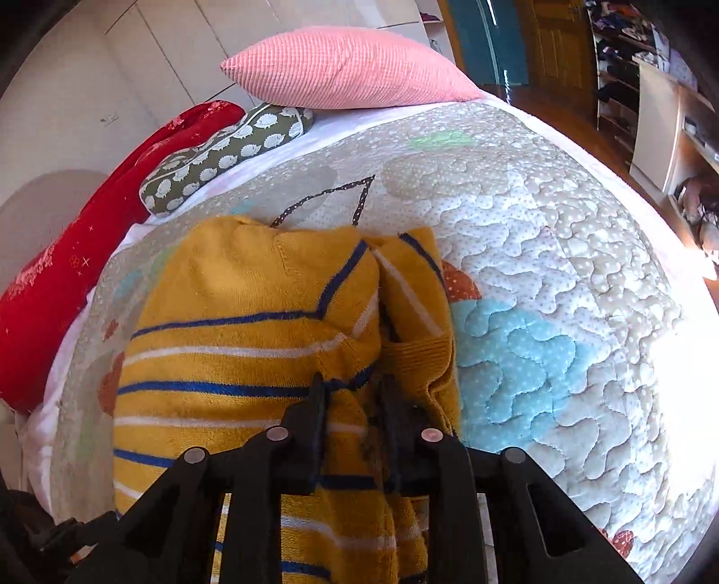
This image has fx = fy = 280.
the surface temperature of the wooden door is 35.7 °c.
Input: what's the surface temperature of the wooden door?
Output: it's 35.7 °c.
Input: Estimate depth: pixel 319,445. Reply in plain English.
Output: 7.5 cm, roughly.
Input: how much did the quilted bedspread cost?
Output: i can't tell its price from a photo.
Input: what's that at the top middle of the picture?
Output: it's a pink pillow.
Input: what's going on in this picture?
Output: a black two-fingered gripper is over a striped yellow knit garment lying on a bed with a quilted cover and some pillows.
